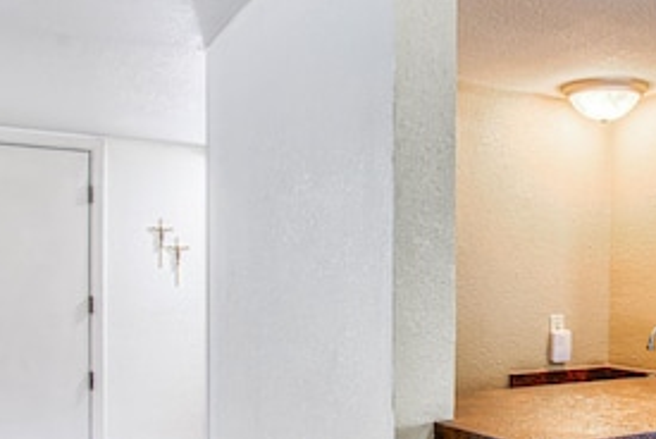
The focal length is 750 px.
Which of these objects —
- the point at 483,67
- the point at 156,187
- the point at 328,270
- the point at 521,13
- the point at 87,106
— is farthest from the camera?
the point at 156,187

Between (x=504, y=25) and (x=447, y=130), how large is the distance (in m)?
0.83

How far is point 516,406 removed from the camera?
154 cm

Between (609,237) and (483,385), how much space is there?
2.70 ft

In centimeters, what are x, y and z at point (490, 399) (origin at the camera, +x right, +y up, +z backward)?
(37, -42, -166)

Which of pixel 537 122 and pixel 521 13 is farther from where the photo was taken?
pixel 537 122

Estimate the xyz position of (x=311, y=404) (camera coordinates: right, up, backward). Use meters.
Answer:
(-0.03, -0.42, -1.69)

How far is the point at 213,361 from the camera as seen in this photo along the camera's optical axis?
2.46 meters

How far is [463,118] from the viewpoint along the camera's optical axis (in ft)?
8.82

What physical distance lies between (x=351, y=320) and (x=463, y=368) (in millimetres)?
1255

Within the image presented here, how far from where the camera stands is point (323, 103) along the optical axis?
5.52 feet

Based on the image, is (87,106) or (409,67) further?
(87,106)

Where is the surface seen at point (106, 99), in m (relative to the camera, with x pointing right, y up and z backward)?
(-0.89, 0.48, -3.38)

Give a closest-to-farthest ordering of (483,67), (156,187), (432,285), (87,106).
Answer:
(432,285), (483,67), (87,106), (156,187)

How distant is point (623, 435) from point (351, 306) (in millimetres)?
591

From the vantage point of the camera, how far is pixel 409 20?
4.58 feet

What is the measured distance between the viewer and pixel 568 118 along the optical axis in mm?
2876

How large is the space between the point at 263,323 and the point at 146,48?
111 centimetres

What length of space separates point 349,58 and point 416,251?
438 mm

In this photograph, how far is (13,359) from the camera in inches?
161

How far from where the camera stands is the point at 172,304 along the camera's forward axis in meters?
4.38

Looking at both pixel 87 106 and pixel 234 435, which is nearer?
pixel 234 435

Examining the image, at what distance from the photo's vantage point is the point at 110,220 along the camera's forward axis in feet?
14.0
